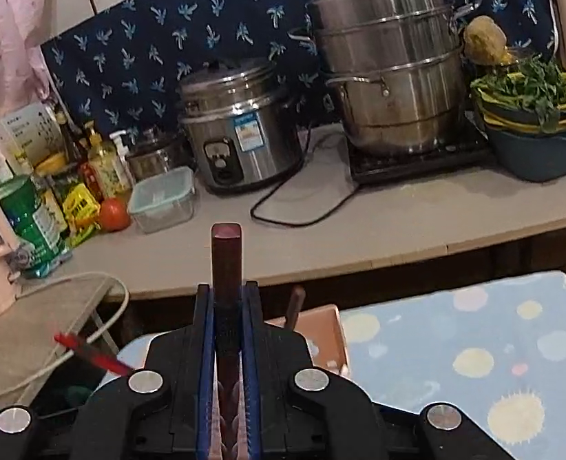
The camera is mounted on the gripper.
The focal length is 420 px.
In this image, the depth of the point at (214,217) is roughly 86.7 centimeters.
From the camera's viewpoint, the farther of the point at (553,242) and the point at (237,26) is the point at (237,26).
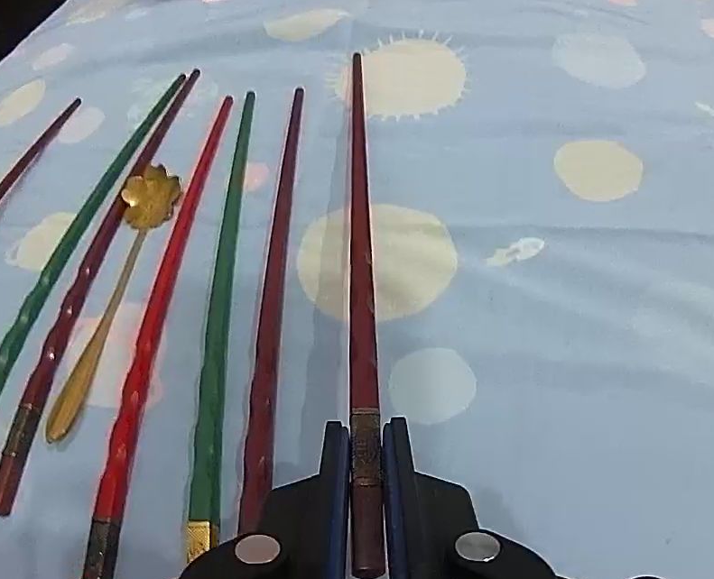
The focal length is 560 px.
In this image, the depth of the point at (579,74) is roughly 23.2 centimeters.
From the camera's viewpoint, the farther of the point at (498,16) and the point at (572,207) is the point at (498,16).
